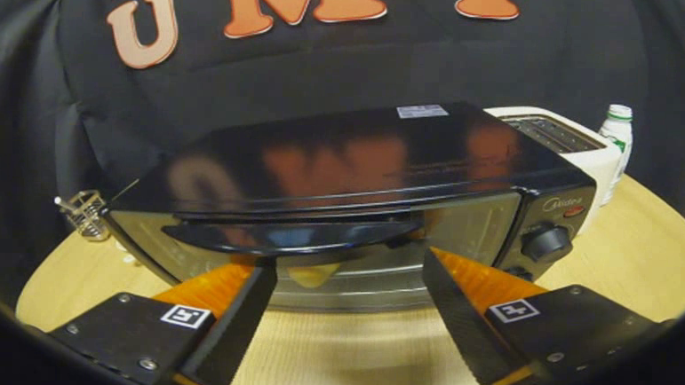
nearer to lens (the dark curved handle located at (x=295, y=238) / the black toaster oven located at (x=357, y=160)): dark curved handle
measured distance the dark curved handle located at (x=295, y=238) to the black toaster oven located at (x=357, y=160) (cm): 9.0
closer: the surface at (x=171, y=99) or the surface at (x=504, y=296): surface at (x=504, y=296)
